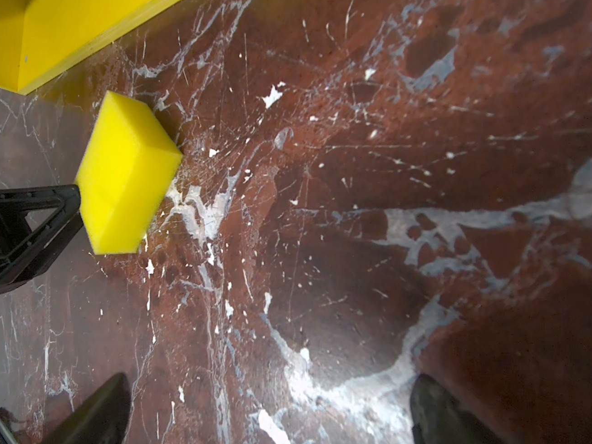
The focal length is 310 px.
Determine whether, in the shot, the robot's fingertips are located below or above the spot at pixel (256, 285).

In the shot, the robot's fingertips are below the spot at pixel (256, 285).

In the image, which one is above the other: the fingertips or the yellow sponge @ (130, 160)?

In the image, the yellow sponge @ (130, 160) is above the fingertips.

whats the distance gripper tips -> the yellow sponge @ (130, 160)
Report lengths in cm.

The fingertips are 15.3cm from the yellow sponge @ (130, 160).

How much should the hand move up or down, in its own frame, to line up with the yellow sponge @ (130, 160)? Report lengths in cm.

For the arm to point straight at the yellow sponge @ (130, 160), its up/down shift in the gripper's frame is 2.8cm up.

